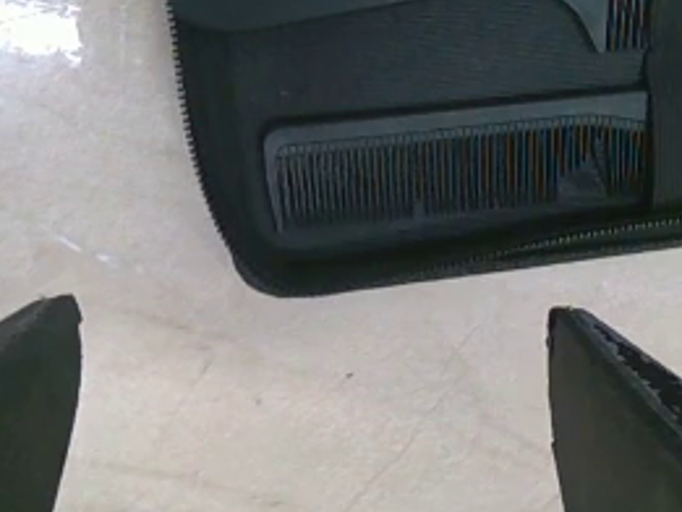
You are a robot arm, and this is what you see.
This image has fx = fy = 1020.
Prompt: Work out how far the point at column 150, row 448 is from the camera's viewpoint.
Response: 10.8 inches

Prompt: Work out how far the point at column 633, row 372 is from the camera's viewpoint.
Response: 4.5 inches

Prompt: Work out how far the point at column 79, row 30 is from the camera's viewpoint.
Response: 8.7 inches

